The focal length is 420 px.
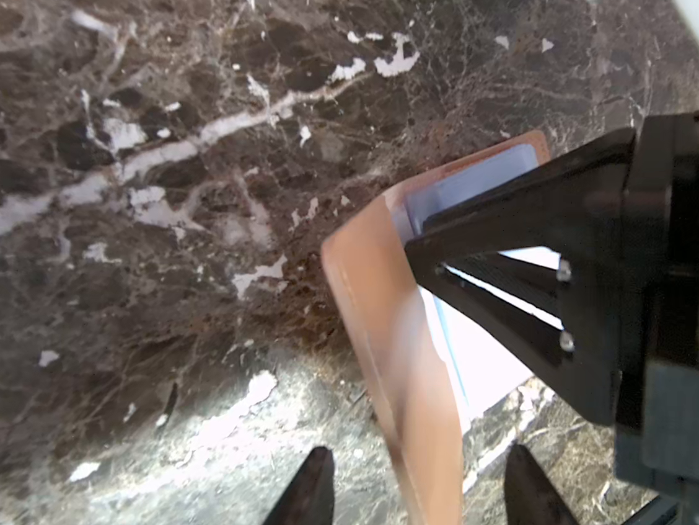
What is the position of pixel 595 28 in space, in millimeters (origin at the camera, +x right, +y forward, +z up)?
(131, 197, 117)

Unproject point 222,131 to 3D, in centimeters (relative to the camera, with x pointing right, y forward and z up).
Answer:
(-4.1, 14.4, 4.1)

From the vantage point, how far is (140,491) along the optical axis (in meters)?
0.147

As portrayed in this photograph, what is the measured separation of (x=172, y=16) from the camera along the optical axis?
5.36 inches

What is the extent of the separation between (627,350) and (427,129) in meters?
0.111

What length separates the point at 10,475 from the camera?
13.6 centimetres

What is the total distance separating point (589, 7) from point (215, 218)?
208 mm

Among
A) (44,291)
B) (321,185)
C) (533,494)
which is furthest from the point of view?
(321,185)

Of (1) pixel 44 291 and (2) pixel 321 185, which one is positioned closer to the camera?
(1) pixel 44 291

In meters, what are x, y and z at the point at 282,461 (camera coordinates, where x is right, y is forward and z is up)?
(-0.022, 0.161, -0.066)

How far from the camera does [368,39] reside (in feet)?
0.515

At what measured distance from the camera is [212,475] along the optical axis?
0.153 metres

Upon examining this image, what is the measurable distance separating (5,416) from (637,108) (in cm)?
29.5

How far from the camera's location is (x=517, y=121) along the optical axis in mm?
184

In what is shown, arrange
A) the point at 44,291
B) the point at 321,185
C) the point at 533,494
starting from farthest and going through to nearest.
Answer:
the point at 321,185 → the point at 44,291 → the point at 533,494

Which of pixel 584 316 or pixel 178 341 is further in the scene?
pixel 178 341

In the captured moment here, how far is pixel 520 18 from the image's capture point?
0.180 meters

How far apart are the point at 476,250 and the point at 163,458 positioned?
117 mm

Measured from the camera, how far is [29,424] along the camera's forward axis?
0.136m

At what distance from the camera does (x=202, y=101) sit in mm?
141

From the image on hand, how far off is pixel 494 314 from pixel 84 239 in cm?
12.3

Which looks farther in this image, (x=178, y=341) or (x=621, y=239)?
(x=178, y=341)

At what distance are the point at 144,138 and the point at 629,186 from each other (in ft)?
0.448
